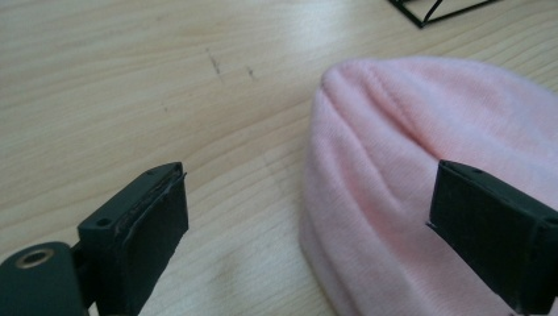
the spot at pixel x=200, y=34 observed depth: 9in
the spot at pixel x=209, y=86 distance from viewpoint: 8in
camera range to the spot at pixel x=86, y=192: 6in
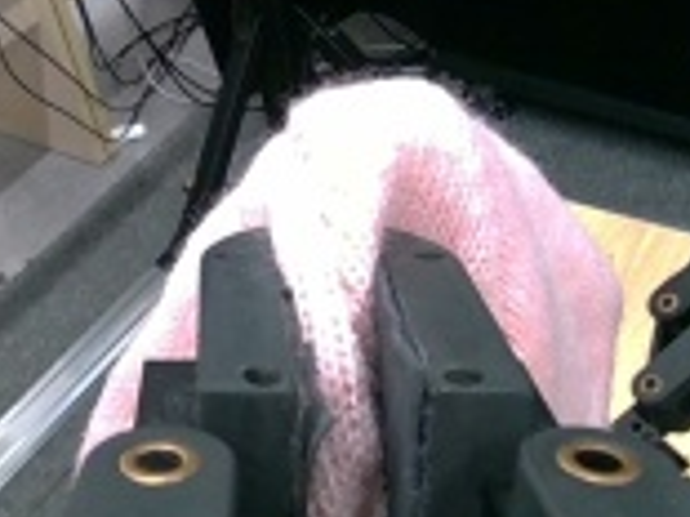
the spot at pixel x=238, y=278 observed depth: 4in
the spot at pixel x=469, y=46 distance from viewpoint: 68in
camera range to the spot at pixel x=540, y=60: 65in
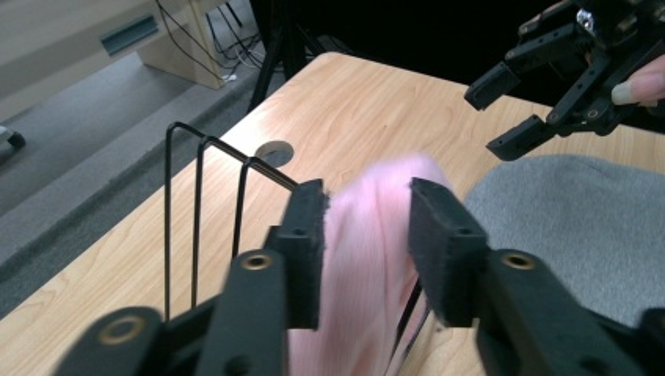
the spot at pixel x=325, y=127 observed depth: 18in
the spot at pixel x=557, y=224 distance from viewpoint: 13in
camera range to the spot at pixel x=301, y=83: 20in
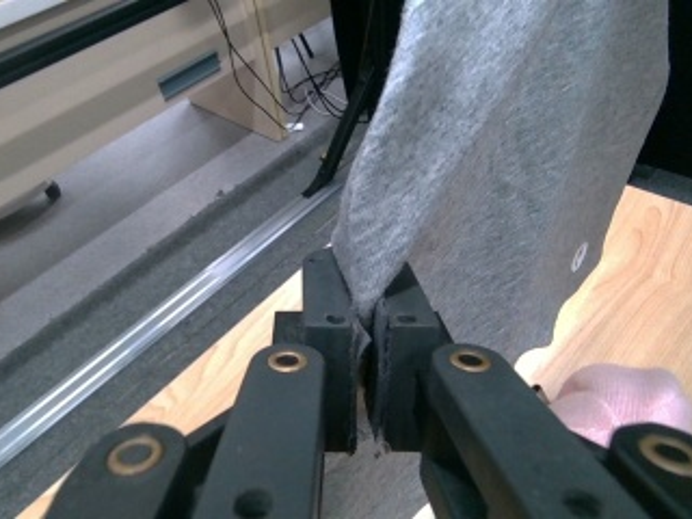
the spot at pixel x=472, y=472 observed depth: 2in
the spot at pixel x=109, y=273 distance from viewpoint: 51in
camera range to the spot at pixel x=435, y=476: 3in
